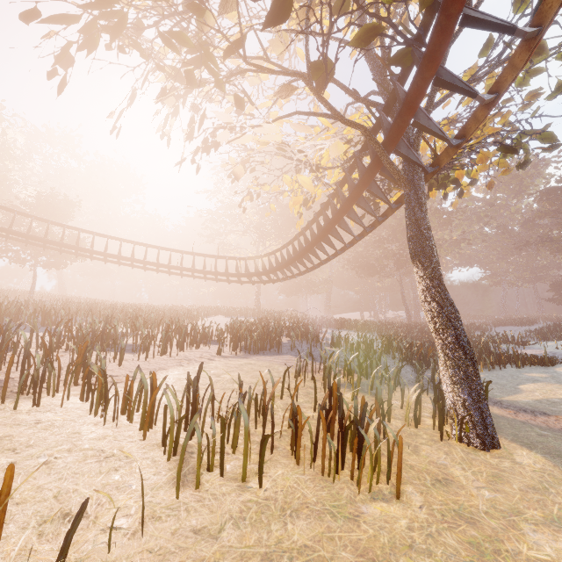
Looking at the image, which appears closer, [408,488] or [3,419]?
[408,488]

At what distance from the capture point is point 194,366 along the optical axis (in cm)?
950

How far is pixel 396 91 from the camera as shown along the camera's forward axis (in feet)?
21.5

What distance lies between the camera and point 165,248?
2206cm

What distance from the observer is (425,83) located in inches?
213

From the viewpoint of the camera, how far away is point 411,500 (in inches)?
153

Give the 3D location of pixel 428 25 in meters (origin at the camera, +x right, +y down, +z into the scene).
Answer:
(3.00, -5.17, 5.69)

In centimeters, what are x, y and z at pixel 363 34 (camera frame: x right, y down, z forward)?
(146, -433, 494)

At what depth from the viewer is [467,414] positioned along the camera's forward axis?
18.9 ft

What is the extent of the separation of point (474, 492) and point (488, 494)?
19cm

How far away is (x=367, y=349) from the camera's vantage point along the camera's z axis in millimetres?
14242

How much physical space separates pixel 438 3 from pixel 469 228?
59061 mm

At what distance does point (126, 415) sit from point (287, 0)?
7337 millimetres

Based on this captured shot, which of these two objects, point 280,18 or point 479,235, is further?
point 479,235

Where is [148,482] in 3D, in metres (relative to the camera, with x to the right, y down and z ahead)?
(-1.77, 2.70, 3.77)

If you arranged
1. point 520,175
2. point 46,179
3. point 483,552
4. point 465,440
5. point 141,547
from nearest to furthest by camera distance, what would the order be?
point 141,547 → point 483,552 → point 465,440 → point 46,179 → point 520,175

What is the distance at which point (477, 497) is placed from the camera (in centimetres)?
407

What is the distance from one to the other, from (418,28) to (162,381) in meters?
8.42

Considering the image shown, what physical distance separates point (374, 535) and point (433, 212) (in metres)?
50.0

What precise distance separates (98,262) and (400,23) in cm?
6087

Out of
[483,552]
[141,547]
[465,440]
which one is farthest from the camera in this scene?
[465,440]

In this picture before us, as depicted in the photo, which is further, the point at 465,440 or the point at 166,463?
the point at 465,440

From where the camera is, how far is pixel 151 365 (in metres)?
9.17
